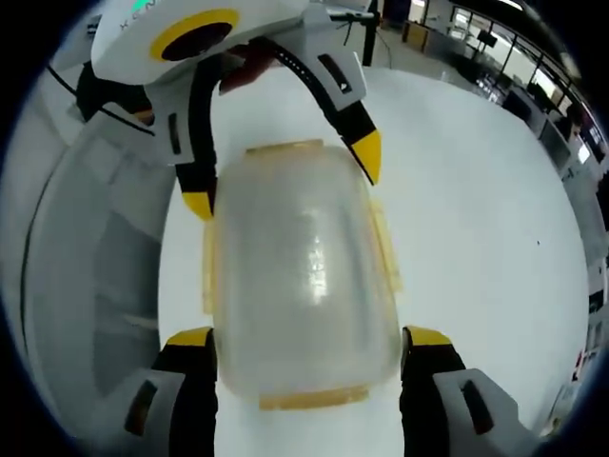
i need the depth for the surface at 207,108 About 8.8 centimetres.
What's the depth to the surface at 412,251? Roughly 18.7 centimetres.
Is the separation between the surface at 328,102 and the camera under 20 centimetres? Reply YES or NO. YES
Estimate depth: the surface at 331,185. It's roughly 16.5 centimetres from the lens.
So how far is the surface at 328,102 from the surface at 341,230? I'd say 9.5 centimetres.
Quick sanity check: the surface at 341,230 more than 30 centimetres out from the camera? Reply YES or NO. NO
